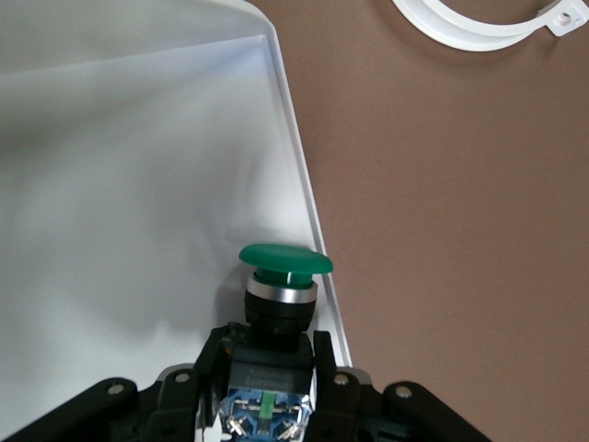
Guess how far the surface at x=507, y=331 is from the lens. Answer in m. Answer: 0.277 m
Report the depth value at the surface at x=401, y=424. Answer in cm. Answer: 10.1 cm
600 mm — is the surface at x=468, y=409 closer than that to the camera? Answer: yes
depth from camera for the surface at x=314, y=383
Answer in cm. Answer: 13.7 cm
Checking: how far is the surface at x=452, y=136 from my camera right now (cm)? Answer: 26.2 cm
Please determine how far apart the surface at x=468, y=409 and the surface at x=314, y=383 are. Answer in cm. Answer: 20.4 cm
